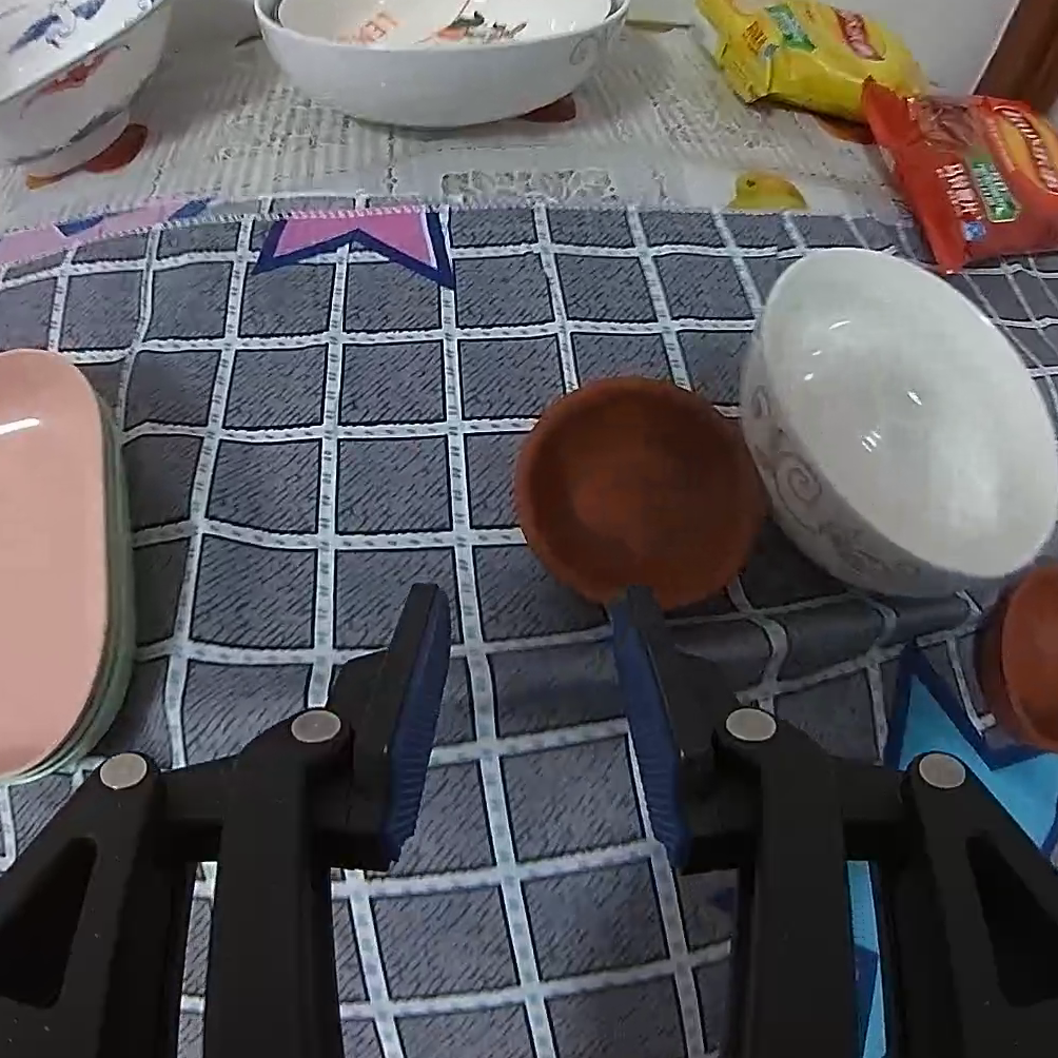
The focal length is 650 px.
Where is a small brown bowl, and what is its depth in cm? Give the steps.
Location: (632, 485)
Edge pixels: (514, 482), (764, 500)
Size in the image = sqrt((764 - 514)**2 + (500 - 482)**2) = 251 px
Actual size ~ 7.4 cm
Distance from the camera = focal length * actual size / size in the image = 650 * 7.4 / 251 = 19.2 cm
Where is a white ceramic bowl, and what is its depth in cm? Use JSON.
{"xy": [901, 442], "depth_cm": 21.5}
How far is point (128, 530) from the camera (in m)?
0.17
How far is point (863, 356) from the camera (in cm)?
21.7
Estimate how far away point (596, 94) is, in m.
0.34
